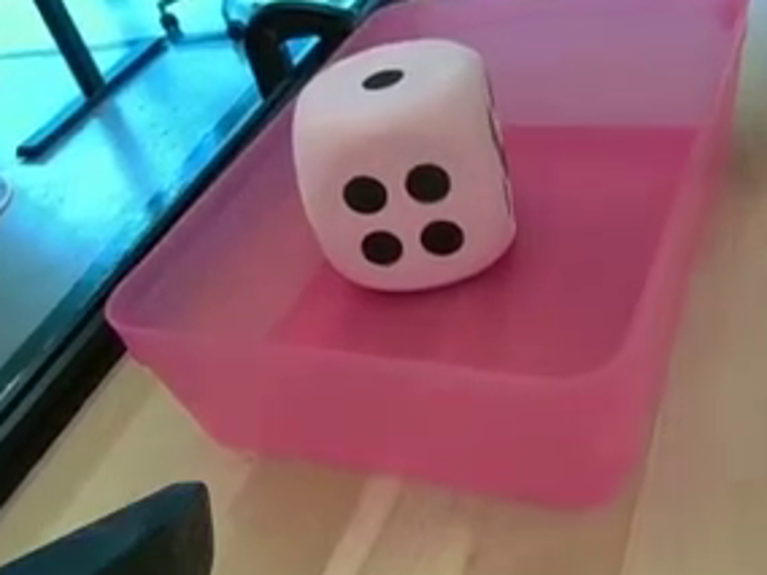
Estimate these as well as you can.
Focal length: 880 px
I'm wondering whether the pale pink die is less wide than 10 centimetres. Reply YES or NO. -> YES
